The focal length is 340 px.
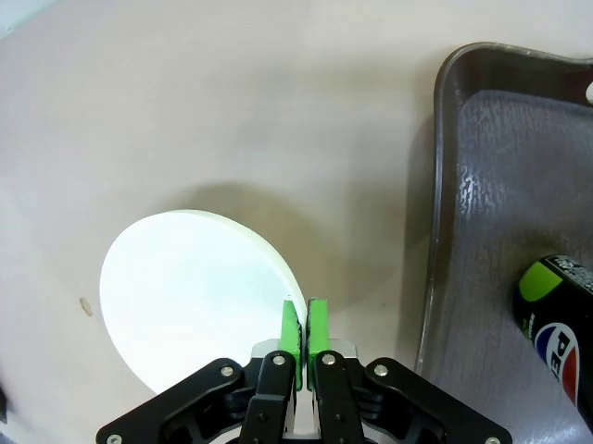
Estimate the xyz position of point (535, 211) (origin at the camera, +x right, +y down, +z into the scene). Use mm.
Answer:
(129, -10, 155)

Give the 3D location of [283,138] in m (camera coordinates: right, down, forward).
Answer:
(-0.009, -0.047, 0.168)

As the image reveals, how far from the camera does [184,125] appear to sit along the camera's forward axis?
0.568 feet

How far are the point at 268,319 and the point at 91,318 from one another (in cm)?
15.9

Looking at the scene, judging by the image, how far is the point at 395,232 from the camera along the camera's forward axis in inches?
6.79

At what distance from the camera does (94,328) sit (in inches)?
8.81

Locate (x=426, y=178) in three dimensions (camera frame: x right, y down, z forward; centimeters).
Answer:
(6.4, -2.6, 16.3)

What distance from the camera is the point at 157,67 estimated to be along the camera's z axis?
166mm

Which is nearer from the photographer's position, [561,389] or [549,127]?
[549,127]

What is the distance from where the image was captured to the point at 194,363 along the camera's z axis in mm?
177

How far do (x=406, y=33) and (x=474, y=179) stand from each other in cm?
8.3

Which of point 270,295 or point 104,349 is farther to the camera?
point 104,349

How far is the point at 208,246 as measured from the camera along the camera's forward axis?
157 millimetres

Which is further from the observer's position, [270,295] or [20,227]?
[20,227]

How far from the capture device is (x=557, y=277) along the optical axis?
13.0 cm

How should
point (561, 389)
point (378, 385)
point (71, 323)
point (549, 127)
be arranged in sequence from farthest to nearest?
point (71, 323), point (561, 389), point (549, 127), point (378, 385)

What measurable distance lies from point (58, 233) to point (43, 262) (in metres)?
0.039

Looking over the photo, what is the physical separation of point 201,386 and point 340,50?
15.8cm

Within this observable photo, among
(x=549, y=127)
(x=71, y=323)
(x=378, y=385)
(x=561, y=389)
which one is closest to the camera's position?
(x=378, y=385)

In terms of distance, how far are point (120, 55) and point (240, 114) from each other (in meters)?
0.091

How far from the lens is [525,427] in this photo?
0.193m

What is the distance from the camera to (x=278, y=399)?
0.271ft

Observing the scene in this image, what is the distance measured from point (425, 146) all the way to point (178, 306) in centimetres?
15.5
